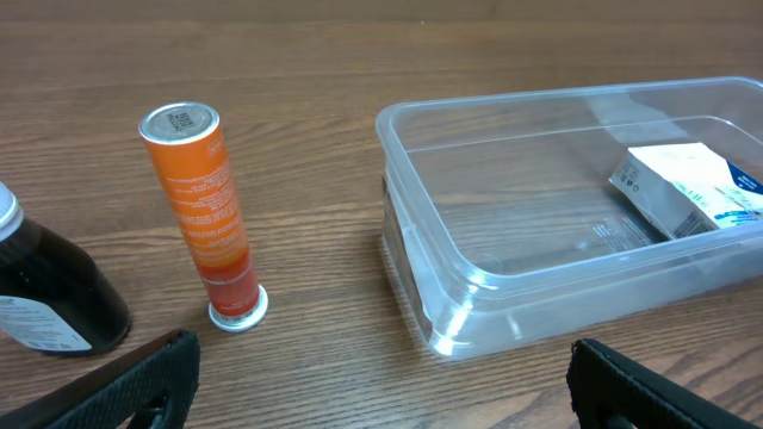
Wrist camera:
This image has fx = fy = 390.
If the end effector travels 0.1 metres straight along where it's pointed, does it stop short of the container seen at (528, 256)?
Yes.
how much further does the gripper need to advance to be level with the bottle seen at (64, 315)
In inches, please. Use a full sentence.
For the fingertips to be even with the bottle seen at (64, 315), the arm must advance 2.7 inches.
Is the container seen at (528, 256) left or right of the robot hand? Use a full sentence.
To reach the container seen at (528, 256), the hand has to go right.
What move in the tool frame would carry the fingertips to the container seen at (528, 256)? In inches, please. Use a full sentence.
It's 4.3 inches right, 3.2 inches down and 6.9 inches forward in the gripper's frame.
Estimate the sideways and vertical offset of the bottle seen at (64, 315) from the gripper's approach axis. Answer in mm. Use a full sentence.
It's 149 millimetres left and 49 millimetres down in the gripper's frame.
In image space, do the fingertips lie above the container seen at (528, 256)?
No.
